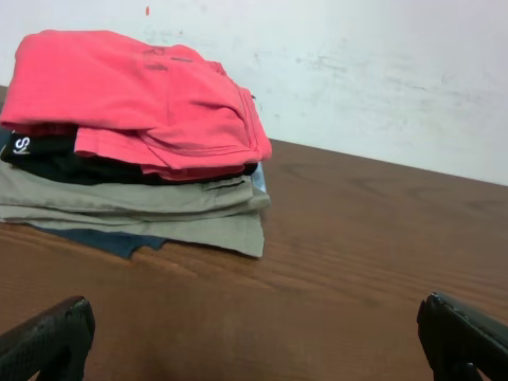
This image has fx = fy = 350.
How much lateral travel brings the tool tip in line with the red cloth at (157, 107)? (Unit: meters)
left 0.088
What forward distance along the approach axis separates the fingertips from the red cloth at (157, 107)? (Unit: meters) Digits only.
0.232
